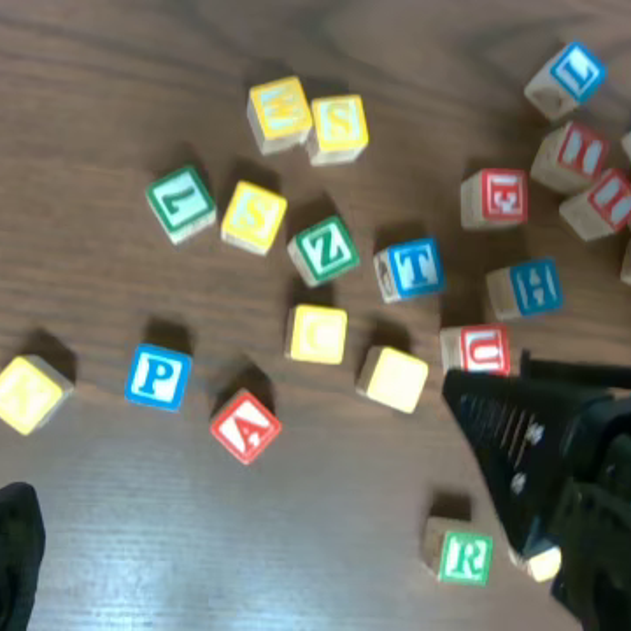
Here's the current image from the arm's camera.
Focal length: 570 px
Measured across, the yellow block @ <318, 335> comes to 0.03 m.
The physical width of the blue block @ <158, 370> comes out to 0.03 m.
Taking depth into account, the yellow block @ <318, 335> and the blue block @ <158, 370> are 0.09 m apart.
